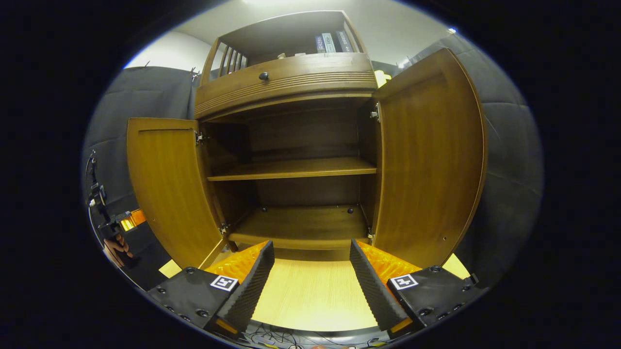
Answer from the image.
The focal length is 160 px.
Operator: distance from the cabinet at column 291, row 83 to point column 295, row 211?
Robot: about 62.6 centimeters
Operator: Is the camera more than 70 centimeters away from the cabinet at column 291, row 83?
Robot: no
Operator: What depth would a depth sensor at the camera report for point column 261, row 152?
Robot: about 71.3 centimeters
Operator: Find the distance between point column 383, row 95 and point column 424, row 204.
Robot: about 25.5 centimeters
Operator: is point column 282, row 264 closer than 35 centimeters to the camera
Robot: no
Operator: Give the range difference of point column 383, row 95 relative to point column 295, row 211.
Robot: about -48.9 centimeters
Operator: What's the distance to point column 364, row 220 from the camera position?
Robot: about 59.8 centimeters
